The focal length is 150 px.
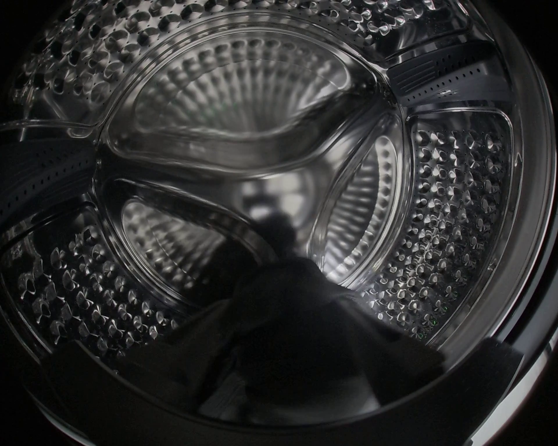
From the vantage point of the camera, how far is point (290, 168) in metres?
0.16

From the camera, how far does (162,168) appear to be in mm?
140

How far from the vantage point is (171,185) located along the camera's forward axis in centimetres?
14.7

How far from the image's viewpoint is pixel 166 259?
7.63 inches

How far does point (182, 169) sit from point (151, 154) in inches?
1.88

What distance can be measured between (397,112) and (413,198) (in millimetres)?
151

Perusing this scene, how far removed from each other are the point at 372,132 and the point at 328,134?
8.4cm

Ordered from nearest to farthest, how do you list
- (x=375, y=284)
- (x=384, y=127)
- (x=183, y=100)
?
1. (x=183, y=100)
2. (x=384, y=127)
3. (x=375, y=284)

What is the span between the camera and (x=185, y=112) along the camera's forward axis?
0.441 ft

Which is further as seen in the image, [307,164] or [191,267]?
[191,267]

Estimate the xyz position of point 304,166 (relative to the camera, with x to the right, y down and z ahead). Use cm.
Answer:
(2.8, -6.2, 15.9)

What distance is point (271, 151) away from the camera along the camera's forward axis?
0.15m

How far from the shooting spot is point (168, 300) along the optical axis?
0.19 metres

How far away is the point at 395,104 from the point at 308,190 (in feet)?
0.69

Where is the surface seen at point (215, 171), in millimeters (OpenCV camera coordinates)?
(-68, -55, 150)

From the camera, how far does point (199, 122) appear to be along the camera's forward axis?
0.14 meters

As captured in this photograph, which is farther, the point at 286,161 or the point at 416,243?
the point at 416,243

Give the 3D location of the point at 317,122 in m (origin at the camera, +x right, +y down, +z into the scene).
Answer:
(0.045, -0.116, 0.151)

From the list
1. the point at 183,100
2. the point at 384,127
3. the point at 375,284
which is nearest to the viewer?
the point at 183,100

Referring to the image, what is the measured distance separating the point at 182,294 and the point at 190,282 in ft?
0.09

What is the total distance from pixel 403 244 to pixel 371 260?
6.8cm

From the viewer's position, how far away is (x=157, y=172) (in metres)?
0.14
